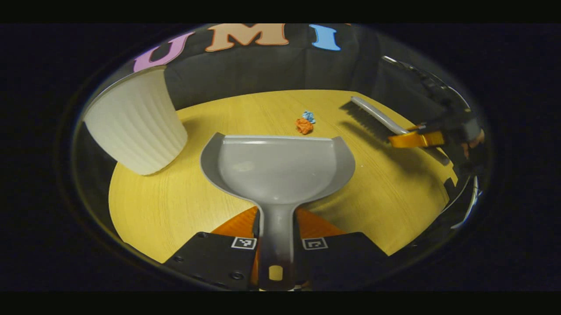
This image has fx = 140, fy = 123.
Euclidean the grey dustpan at (276, 168)–the spot at pixel (300, 218) = 8.5 cm
foreground pick, the spot at pixel (221, 237) vs the grey dustpan at (276, 168) = the spot at pixel (221, 237)
measured depth of the spot at pixel (325, 208) = 15.3 cm
more distant of the spot at pixel (344, 252) / the spot at pixel (302, 222) = the spot at pixel (302, 222)
closer one (the spot at pixel (305, 214), the spot at pixel (264, 193)) = the spot at pixel (305, 214)
real distance the spot at pixel (302, 222) to the spot at pixel (325, 208) = 6.1 cm
the spot at pixel (300, 218) camera range = 11.1 cm
